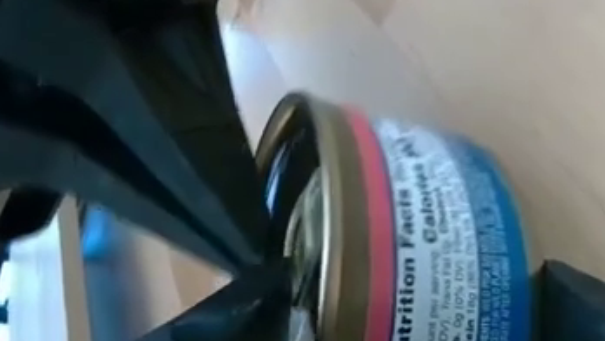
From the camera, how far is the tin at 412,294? around 9.5 cm
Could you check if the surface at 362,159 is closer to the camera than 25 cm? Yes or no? yes
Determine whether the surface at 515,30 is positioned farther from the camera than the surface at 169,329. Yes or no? yes
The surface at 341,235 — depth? around 9.6 cm
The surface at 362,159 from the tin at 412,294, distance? around 2.6 cm
